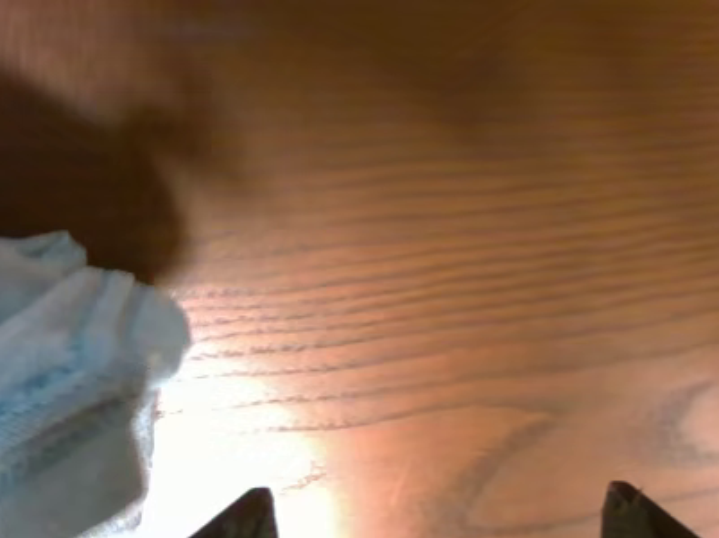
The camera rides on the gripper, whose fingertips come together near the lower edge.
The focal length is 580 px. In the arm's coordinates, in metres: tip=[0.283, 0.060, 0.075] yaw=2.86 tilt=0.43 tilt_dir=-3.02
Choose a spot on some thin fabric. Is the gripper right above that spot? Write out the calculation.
Thin fabric: at (24, 343)
Spot straight below the gripper: (322, 365)
Error right in the picture ≈ -0.064 m
Error up in the picture ≈ 0.025 m
Picture right, in the arm's axes = (cos(yaw), sin(yaw)) = (cos(2.86), sin(2.86)) = (-0.961, 0.278)
Picture up, in the arm's axes = (-sin(yaw), cos(yaw)) = (-0.278, -0.961)
Move = error right * picture right + error up * picture up = -0.064 * (-0.961, 0.278) + 0.025 * (-0.278, -0.961) = (0.055, -0.042) m
New position = tip + move = (0.283, 0.060) + (0.055, -0.042) = (0.338, 0.018) m
Distance to move = sqrt(0.055^2 + (-0.042)^2) = 0.069 m
Lined up (within 0.02 m)? 0.069 >= 0.02, so no
